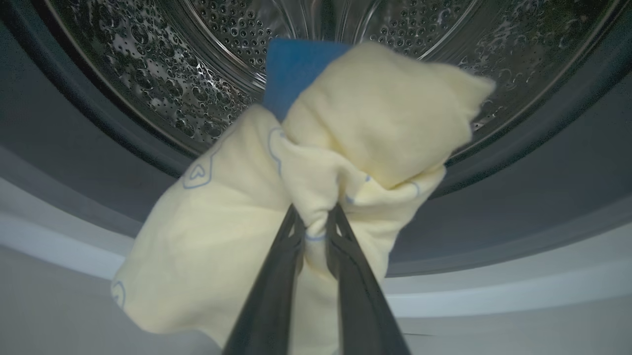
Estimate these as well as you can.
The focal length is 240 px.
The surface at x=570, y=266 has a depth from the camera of 0.161 meters.
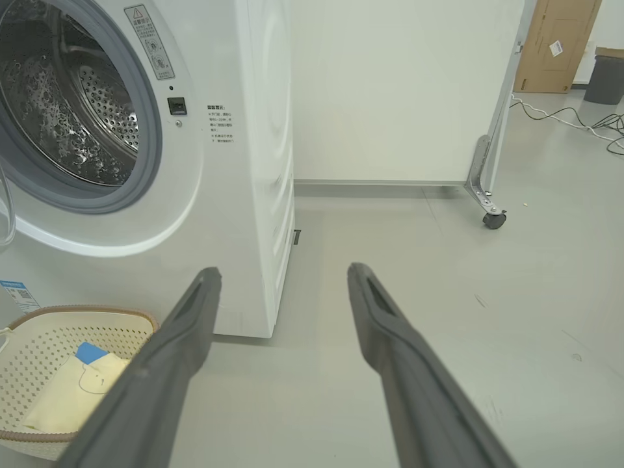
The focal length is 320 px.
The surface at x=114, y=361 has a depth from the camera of 0.491 meters.
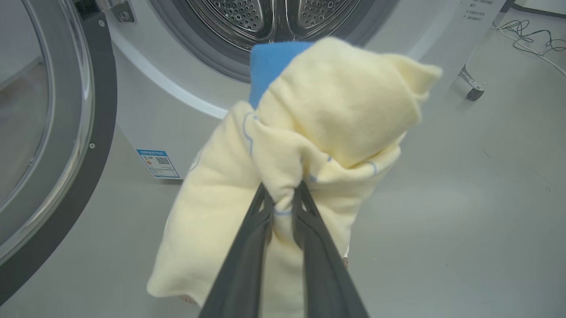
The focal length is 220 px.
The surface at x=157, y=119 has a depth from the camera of 0.391 meters.
